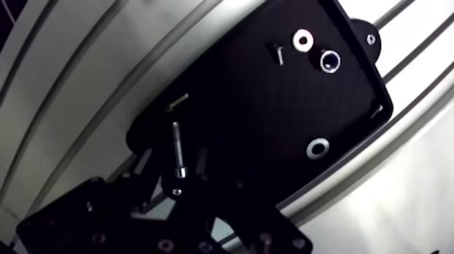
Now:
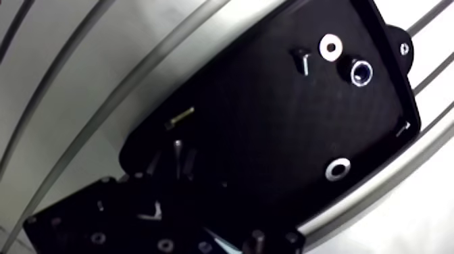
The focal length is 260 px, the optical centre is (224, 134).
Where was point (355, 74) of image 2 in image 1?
[325, 63]
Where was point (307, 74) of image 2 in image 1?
[282, 64]
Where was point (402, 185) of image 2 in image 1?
[383, 165]
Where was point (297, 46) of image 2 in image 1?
[273, 41]
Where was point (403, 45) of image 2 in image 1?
[370, 36]
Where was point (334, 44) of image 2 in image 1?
[305, 38]
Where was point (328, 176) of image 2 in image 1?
[309, 155]
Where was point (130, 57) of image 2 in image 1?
[135, 54]
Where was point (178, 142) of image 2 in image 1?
[175, 123]
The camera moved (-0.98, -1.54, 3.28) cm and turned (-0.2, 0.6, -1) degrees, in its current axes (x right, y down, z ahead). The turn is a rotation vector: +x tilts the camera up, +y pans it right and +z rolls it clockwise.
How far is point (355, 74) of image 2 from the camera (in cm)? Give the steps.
Match in image 1: (325, 63)
Lens distortion: too large to triangulate
Depth by eye ≈ 15.5 cm
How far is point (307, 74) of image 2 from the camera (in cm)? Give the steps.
Match in image 1: (282, 64)
Lens distortion: too large to triangulate
Depth by eye ≈ 16.1 cm
